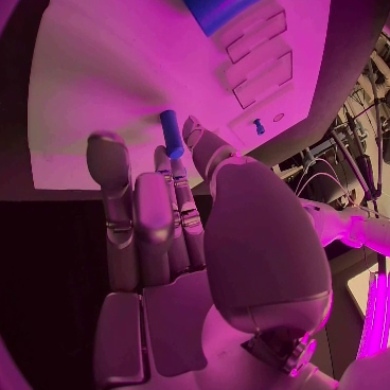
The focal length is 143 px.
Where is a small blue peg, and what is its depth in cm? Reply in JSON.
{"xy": [171, 132], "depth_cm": 12.4}
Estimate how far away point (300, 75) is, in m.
0.157
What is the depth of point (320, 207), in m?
0.335
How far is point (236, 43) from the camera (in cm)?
8.9
